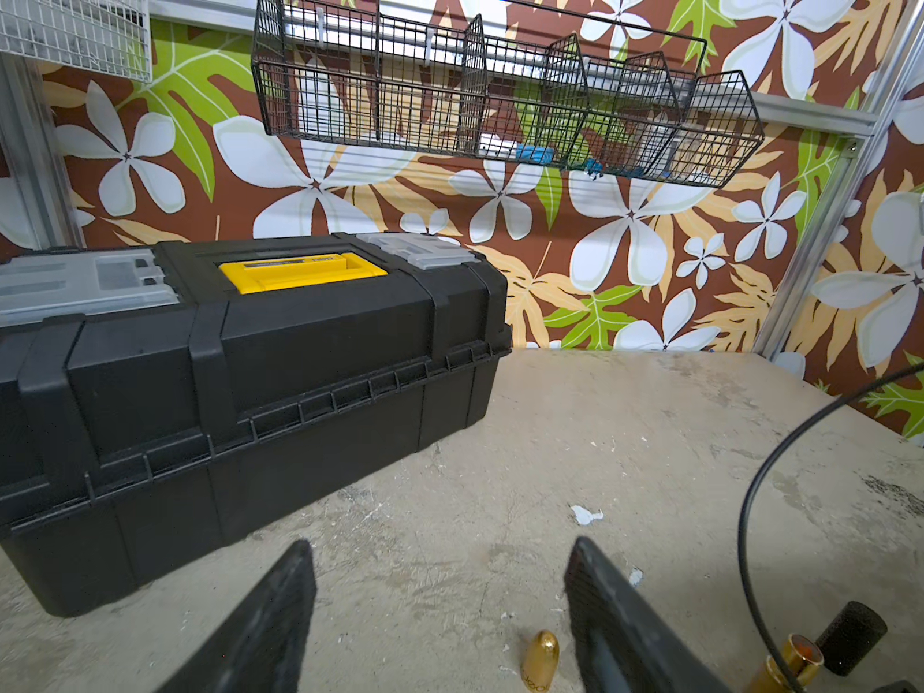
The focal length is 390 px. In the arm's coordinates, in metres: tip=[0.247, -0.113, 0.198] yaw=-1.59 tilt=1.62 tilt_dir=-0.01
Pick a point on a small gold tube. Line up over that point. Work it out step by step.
Small gold tube: pixel (540, 660)
Going straight down, the gripper lands: below the image
Offset right in the image ≈ 0.077 m
Offset up in the image ≈ 0.072 m
Image right, in the arm's axes = (cos(yaw), sin(yaw)) = (cos(-1.59), sin(-1.59)) = (-0.019, -1.000)
Image up, in the arm's axes = (-sin(yaw), cos(yaw)) = (1.000, -0.019)
Move = offset right · image right + offset up · image up = 0.077 · (-0.019, -1.000) + 0.072 · (1.000, -0.019) = (0.071, -0.078) m
Goal = tip + move = (0.247, -0.113) + (0.071, -0.078) = (0.318, -0.191) m
Length of the move = √(0.071² + (-0.078)²) = 0.105 m
Already lined up (within 0.02 m)? 0.105 ≥ 0.02, so no
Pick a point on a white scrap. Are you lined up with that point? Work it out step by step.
White scrap: pixel (583, 515)
Going straight down, the gripper lands: below the image
Offset right in the image ≈ 0.152 m
Offset up in the image ≈ 0.205 m
Image right, in the arm's axes = (cos(yaw), sin(yaw)) = (cos(-1.59), sin(-1.59)) = (-0.019, -1.000)
Image up, in the arm's axes = (-sin(yaw), cos(yaw)) = (1.000, -0.019)
Move = offset right · image right + offset up · image up = 0.152 · (-0.019, -1.000) + 0.205 · (1.000, -0.019) = (0.202, -0.156) m
Goal = tip + move = (0.247, -0.113) + (0.202, -0.156) = (0.449, -0.269) m
Length of the move = √(0.202² + (-0.156)²) = 0.255 m
Lined up (within 0.02 m)? 0.255 ≥ 0.02, so no
